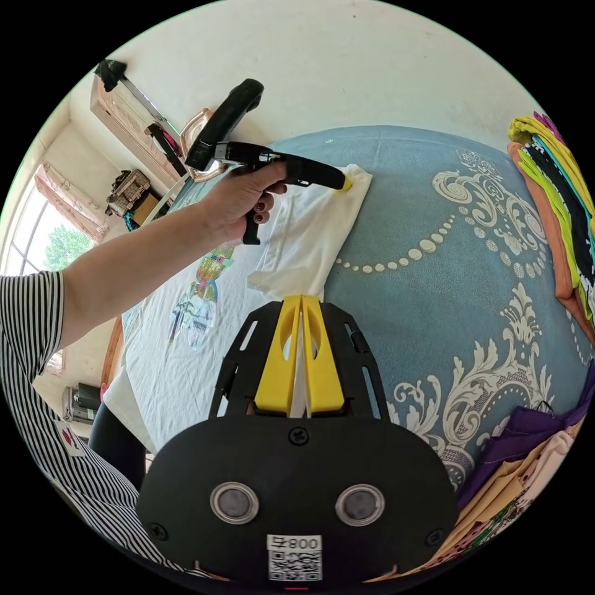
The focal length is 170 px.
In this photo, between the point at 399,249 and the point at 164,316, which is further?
the point at 164,316

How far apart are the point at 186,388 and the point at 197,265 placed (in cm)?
35.3

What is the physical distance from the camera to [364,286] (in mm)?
247

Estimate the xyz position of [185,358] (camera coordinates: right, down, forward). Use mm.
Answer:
(-262, 124, 339)

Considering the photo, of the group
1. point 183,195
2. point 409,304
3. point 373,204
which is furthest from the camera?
point 183,195

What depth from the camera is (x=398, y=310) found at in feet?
0.700

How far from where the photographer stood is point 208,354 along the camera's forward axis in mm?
314

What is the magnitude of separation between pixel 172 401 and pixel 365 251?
1.669 ft

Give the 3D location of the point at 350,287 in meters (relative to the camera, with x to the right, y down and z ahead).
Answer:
(0.077, -0.025, 0.256)

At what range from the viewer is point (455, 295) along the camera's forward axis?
0.183 metres

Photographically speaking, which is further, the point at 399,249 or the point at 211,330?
the point at 211,330

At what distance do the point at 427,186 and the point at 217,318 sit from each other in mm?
535

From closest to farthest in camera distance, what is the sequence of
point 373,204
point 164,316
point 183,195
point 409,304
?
1. point 409,304
2. point 373,204
3. point 164,316
4. point 183,195

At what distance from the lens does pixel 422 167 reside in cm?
28.6

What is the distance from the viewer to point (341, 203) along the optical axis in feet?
1.067

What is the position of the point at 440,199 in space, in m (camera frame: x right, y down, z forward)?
(0.280, -0.208, 0.241)

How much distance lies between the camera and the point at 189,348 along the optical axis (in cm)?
34.6

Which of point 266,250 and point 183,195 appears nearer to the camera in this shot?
point 266,250

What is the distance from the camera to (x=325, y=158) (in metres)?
0.439

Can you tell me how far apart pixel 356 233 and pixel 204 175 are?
51.98 inches

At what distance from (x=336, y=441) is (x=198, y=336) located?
0.386 m

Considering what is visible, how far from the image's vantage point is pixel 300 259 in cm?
31.5

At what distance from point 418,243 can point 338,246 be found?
0.137 m
